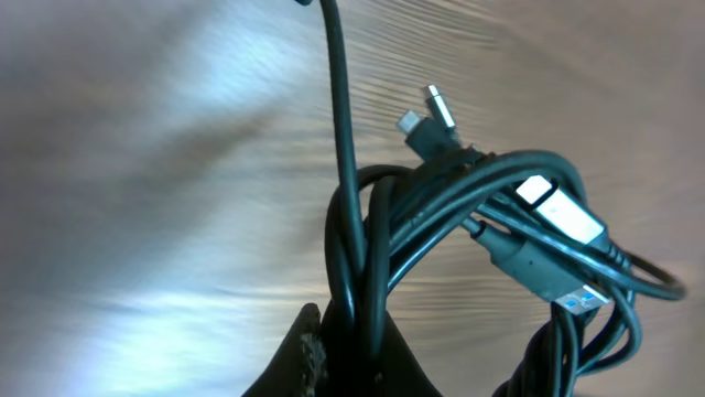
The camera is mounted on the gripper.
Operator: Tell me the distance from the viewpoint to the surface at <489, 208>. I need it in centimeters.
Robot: 10.9
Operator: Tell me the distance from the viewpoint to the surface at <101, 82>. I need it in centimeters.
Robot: 18.2
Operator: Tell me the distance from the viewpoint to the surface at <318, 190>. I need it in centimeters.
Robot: 25.4
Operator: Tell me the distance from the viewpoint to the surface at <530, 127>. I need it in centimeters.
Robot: 33.8
